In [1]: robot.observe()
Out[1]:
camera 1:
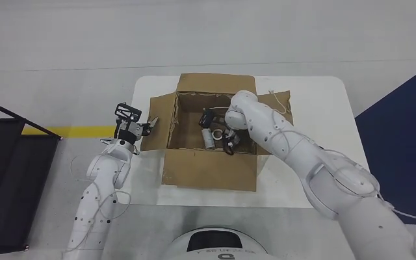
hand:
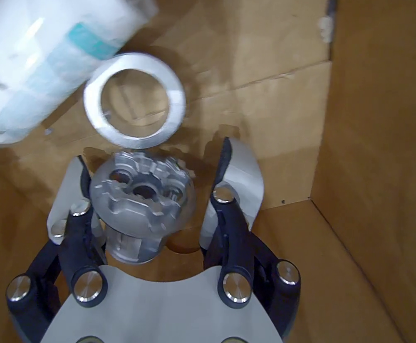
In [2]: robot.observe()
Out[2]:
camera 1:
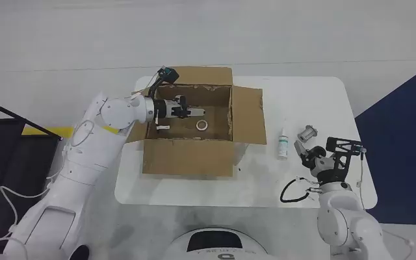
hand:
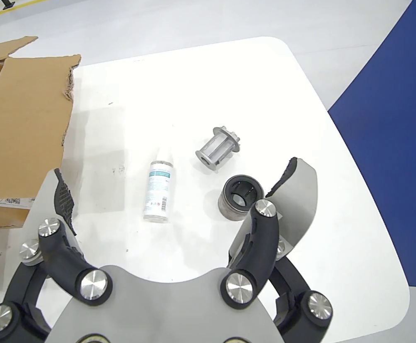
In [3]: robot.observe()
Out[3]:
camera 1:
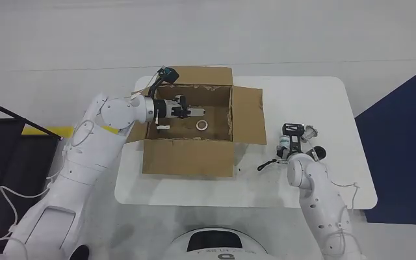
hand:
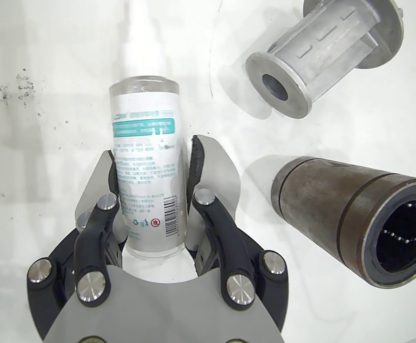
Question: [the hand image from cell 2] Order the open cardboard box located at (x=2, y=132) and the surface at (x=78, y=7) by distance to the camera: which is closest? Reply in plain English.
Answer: Comparing the open cardboard box located at (x=2, y=132) with the surface at (x=78, y=7), the nearer to the camera is the open cardboard box located at (x=2, y=132).

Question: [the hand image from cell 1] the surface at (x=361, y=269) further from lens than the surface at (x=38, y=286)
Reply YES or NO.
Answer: YES.

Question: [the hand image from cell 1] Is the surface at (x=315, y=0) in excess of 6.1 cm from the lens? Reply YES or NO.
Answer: YES.

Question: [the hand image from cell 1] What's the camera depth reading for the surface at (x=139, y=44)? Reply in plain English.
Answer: The distance between the camera and the surface at (x=139, y=44) comes out to 8.3 cm.

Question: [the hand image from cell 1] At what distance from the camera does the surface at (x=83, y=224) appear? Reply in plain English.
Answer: Relative to the camera, the surface at (x=83, y=224) sits at a depth of 7.5 cm.

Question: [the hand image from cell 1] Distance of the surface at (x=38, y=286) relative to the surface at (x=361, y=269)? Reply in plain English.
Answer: The distance of the surface at (x=361, y=269) from the surface at (x=38, y=286) is about 17.8 cm.

